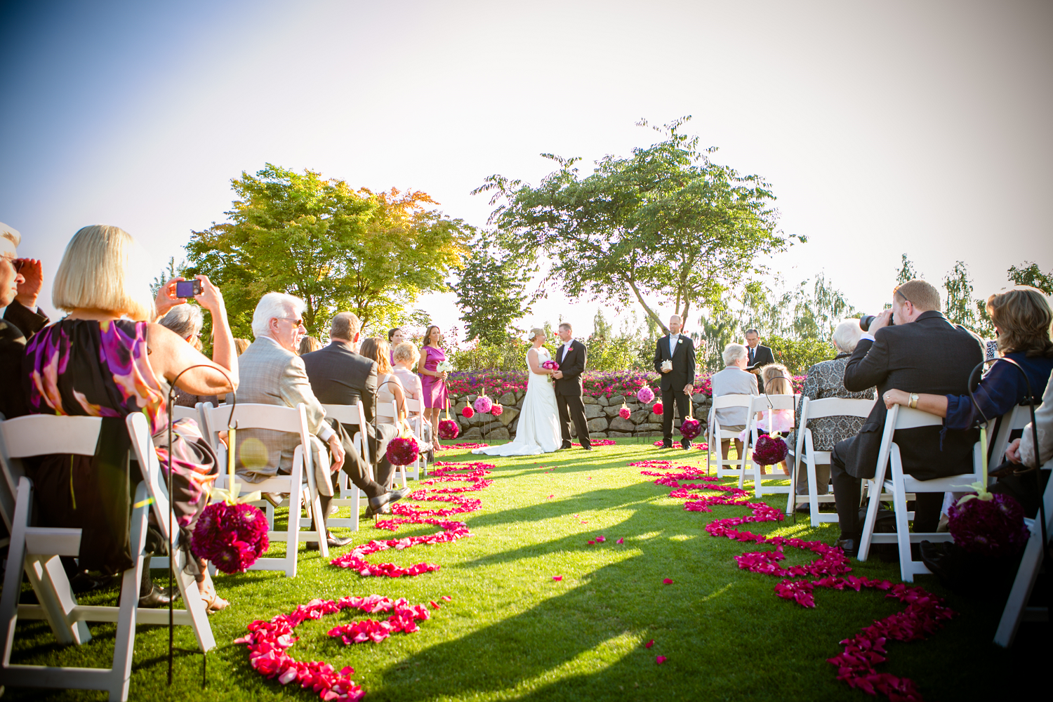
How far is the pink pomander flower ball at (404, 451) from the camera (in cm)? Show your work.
Opposite edges: (385, 451), (419, 451)
True size ≈ 32.3 cm
Size in pixels = 419 - 385 = 34 px
Focal length ≈ 520 px
Distance from the camera = focal length · true size / size in pixels = 520 · 32.3 / 34 = 494.0 cm
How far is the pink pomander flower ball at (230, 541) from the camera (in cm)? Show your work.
Opposite edges: (191, 539), (268, 539)
True size ≈ 29.6 cm
Size in pixels = 268 - 191 = 77 px
Distance from the camera = focal length · true size / size in pixels = 520 · 29.6 / 77 = 199.9 cm
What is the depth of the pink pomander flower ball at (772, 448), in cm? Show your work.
Opposite edges: (753, 450), (787, 450)
True size ≈ 31.5 cm
Size in pixels = 787 - 753 = 34 px
Distance from the camera = focal length · true size / size in pixels = 520 · 31.5 / 34 = 481.8 cm
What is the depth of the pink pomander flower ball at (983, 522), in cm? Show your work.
Opposite edges: (948, 526), (1027, 526)
True size ≈ 32.8 cm
Size in pixels = 1027 - 948 = 79 px
Distance from the camera = focal length · true size / size in pixels = 520 · 32.8 / 79 = 215.9 cm
